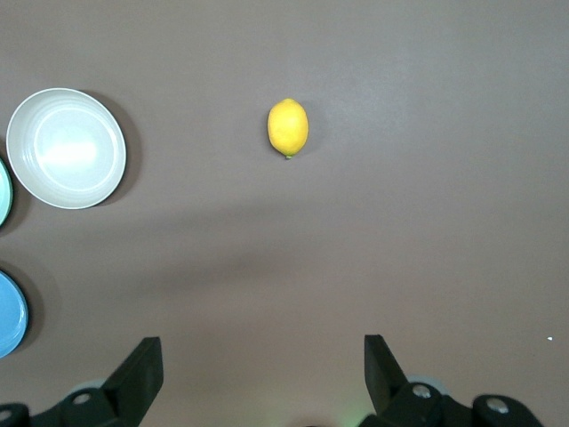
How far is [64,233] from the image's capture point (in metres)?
0.621

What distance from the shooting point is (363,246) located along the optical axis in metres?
0.617

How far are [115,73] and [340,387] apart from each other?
2.300ft

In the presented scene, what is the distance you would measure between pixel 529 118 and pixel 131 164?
68.3cm

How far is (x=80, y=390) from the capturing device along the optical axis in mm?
107

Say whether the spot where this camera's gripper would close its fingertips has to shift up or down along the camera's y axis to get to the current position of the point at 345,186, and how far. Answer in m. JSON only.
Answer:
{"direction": "up", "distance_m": 0.109}

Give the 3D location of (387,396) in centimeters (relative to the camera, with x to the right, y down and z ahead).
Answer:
(3.4, 6.1, 11.5)

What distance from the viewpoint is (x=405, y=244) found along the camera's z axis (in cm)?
61.5

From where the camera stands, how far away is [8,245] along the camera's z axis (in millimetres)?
626

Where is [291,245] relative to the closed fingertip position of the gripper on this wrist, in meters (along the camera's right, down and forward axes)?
(0.019, -0.006, 0.455)

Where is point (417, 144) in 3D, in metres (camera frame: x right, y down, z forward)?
(0.222, -0.120, 0.583)

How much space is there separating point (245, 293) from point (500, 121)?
53.4cm

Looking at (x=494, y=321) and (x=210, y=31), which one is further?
(x=494, y=321)

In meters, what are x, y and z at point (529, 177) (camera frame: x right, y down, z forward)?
(0.420, -0.065, 0.590)

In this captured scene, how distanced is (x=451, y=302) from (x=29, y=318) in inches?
31.36

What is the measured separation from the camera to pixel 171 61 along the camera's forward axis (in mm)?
566

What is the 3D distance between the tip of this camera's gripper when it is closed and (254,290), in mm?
480

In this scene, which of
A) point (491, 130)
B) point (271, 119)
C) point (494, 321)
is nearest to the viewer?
point (271, 119)

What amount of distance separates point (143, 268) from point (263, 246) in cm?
22.6

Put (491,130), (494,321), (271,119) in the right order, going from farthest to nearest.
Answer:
(494,321)
(491,130)
(271,119)

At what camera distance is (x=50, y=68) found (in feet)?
1.870

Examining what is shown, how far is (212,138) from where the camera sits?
1.928 feet

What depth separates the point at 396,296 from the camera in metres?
0.633

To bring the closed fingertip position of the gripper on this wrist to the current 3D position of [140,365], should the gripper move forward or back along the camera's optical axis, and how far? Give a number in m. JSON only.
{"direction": "back", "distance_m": 0.037}

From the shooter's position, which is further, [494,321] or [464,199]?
[494,321]

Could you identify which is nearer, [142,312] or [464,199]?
[464,199]
